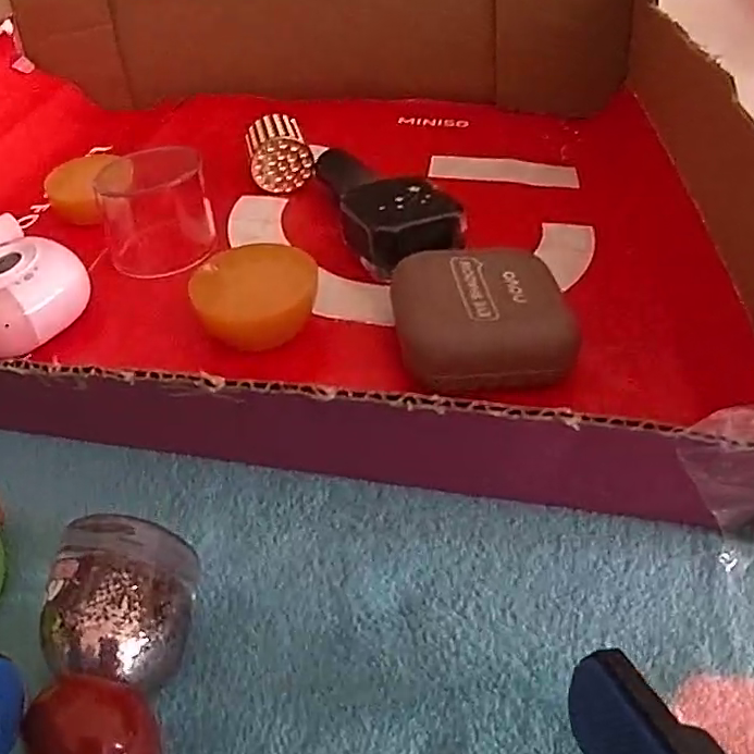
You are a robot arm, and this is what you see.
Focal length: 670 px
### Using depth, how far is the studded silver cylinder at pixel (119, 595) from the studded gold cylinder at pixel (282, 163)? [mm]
193 mm

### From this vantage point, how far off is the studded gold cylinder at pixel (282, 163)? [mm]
246 mm

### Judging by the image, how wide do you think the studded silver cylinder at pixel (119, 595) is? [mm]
29 mm

